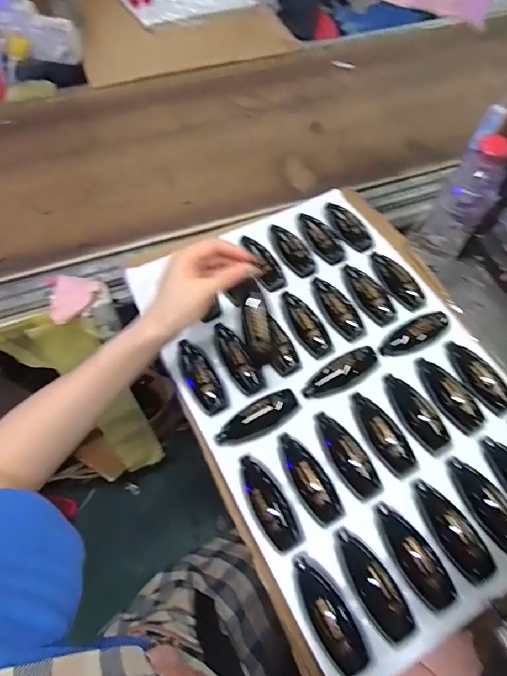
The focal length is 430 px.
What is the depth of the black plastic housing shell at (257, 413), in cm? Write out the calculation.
Opposite edges: (217, 443), (293, 394)
Actual size: about 10.5 cm
Size in pixels = sqrt((293 - 217)^2 + (443 - 394)^2) = 90 px
Distance = focal length * actual size / size in pixels = 430 * 10.5 / 90 = 50.2 cm
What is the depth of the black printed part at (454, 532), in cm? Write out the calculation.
Opposite edges: (418, 481), (487, 580)
Actual size: about 12.2 cm
Size in pixels = sqrt((487 - 418)^2 + (580 - 481)^2) = 121 px
Distance = focal length * actual size / size in pixels = 430 * 12.2 / 121 = 43.4 cm
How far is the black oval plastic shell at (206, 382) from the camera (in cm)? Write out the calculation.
Opposite edges: (180, 340), (219, 412)
Actual size: about 9.9 cm
Size in pixels = sqrt((219 - 180)^2 + (412 - 340)^2) = 82 px
Distance = focal length * actual size / size in pixels = 430 * 9.9 / 82 = 51.9 cm
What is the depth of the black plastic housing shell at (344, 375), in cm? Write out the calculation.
Opposite edges: (303, 395), (375, 352)
Actual size: about 10.1 cm
Size in pixels = sqrt((375 - 303)^2 + (395 - 352)^2) = 84 px
Distance = focal length * actual size / size in pixels = 430 * 10.1 / 84 = 51.7 cm
